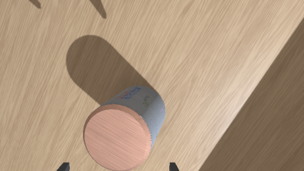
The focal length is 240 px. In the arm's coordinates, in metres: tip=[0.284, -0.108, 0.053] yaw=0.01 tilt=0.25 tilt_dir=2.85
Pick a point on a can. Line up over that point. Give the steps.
Can: pixel (124, 129)
Going straight down, the gripper lands at: (143, 128)
Offset right in the image ≈ -0.019 m
Offset up in the image ≈ -0.002 m
Image right, in the arm's axes = (cos(yaw), sin(yaw)) = (cos(0.01), sin(0.01)) = (1.000, 0.010)
Image up, in the arm's axes = (-sin(yaw), cos(yaw)) = (-0.010, 1.000)
Move = offset right * image right + offset up * image up = -0.019 * (1.000, 0.010) + (-0.002) * (-0.010, 1.000) = (-0.019, -0.002) m
Goal = tip + move = (0.284, -0.108) + (-0.019, -0.002) = (0.265, -0.110) m
Distance to move = sqrt((-0.019)^2 + (-0.002)^2) = 0.019 m
Lined up already (within 0.02 m)? 0.019 < 0.02, so yes
